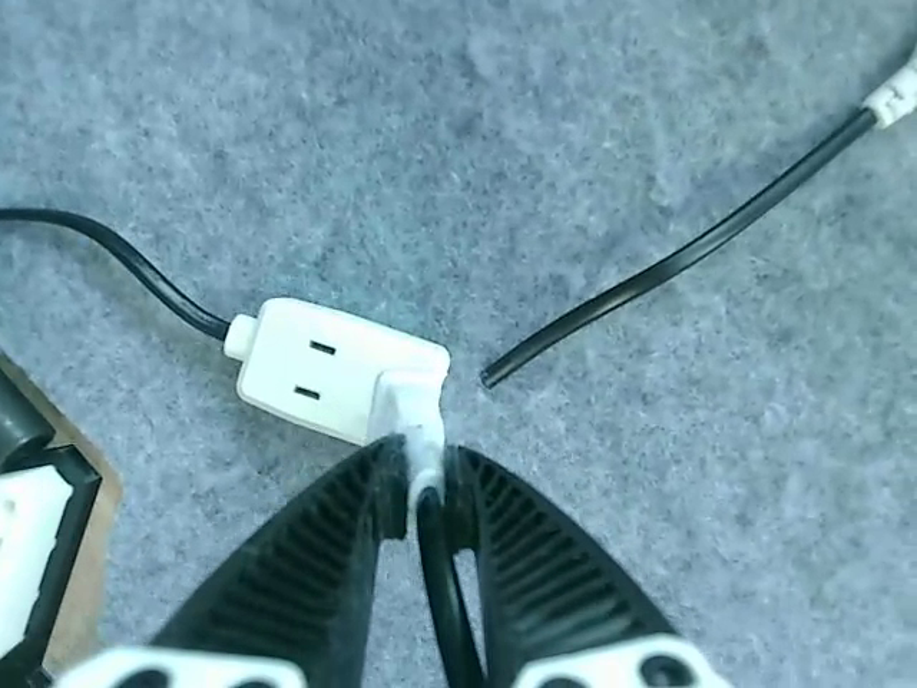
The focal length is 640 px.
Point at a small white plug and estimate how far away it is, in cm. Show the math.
Location: (325, 369)
Edge pixels: (319, 430), (356, 317)
Size in the image = √((356 - 319)² + (430 - 317)²) = 119 px
Actual size ≈ 2.8 cm
Depth = focal length × actual size / size in the image = 640 × 2.8 / 119 = 15.1 cm
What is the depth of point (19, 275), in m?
0.174
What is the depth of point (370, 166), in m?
0.174
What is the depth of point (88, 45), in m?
0.172
